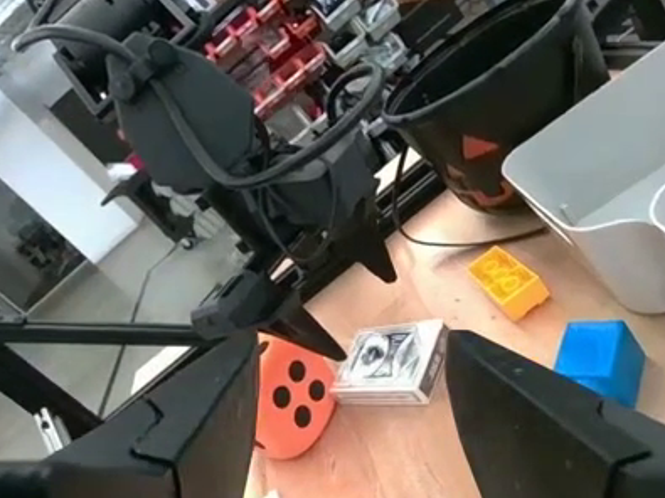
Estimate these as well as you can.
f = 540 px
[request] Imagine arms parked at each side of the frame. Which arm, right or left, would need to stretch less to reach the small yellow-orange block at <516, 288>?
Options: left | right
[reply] right
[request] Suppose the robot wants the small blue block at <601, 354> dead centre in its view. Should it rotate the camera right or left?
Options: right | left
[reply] right
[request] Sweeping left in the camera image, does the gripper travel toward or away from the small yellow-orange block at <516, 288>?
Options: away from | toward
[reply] away from
